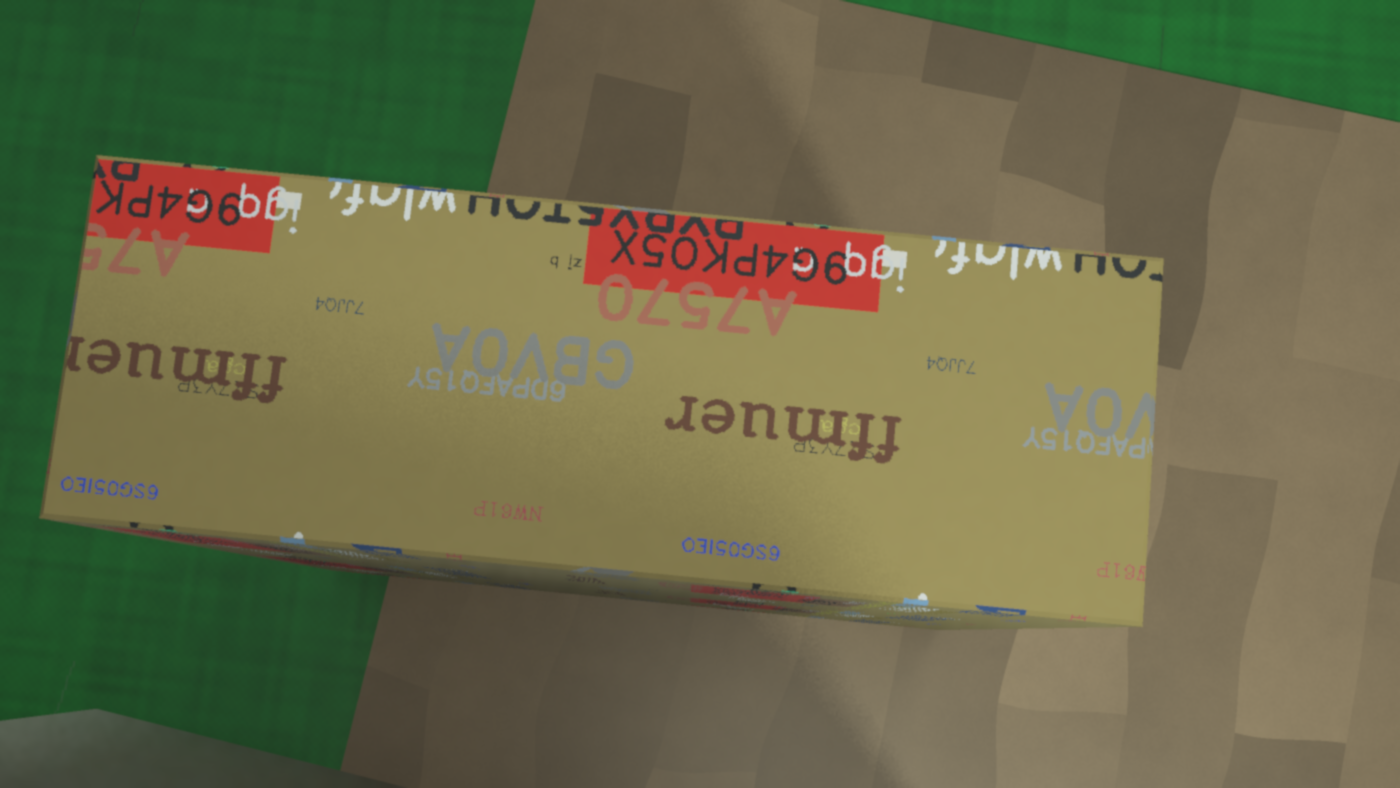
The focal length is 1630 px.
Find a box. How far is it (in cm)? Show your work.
Pixel: (610, 399)
Edge pixels: (66, 349), (1151, 453)
Apparent span = sqrt((1151 - 66)**2 + (453 - 349)**2) = 1090 px
Actual span ~ 17.1 cm
Distance from the camera = focal length * actual span / apparent span = 1630 * 17.1 / 1090 = 25.6 cm
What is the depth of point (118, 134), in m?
0.481
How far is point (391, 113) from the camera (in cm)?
48.3
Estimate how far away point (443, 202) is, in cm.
26.0
